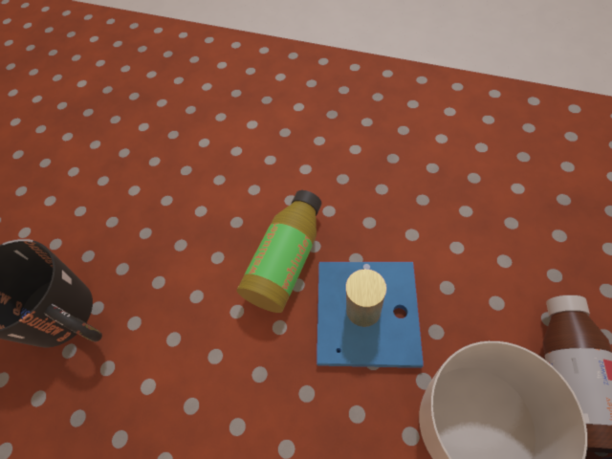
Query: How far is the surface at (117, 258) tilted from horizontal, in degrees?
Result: 0
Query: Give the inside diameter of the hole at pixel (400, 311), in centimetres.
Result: 1.3
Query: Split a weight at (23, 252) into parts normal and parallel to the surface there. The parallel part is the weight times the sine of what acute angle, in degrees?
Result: 85
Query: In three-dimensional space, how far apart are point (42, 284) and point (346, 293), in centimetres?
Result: 32.3
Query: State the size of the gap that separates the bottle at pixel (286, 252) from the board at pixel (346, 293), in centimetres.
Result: 1.4
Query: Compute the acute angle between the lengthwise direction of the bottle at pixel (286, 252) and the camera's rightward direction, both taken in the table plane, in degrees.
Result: 67
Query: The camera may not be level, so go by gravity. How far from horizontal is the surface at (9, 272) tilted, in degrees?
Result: 84
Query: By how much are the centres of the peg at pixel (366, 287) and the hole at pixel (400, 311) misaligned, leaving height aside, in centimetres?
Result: 3.4
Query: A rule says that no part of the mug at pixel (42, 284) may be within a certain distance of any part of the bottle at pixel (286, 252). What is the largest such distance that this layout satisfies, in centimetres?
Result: 12.5
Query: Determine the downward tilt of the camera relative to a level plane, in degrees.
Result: 60
